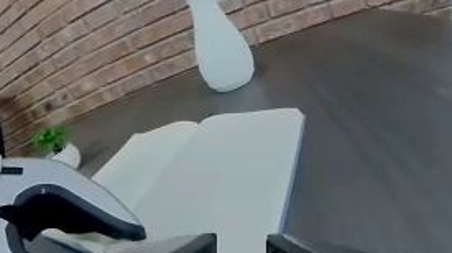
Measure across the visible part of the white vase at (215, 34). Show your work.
True size: about 8.1 cm
Edges: (195, 42), (236, 26)
Size in pixels = sqrt((236 - 195)^2 + (42 - 26)^2) = 44 px
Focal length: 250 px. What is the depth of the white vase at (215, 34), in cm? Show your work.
Depth = focal length * true size / size in pixels = 250 * 8.1 / 44 = 46.0 cm
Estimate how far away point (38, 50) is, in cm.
72.2
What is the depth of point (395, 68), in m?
0.312
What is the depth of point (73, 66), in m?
0.754
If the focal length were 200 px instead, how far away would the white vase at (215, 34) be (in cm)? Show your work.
Depth = focal length * true size / size in pixels = 200 * 8.1 / 44 = 36.8 cm
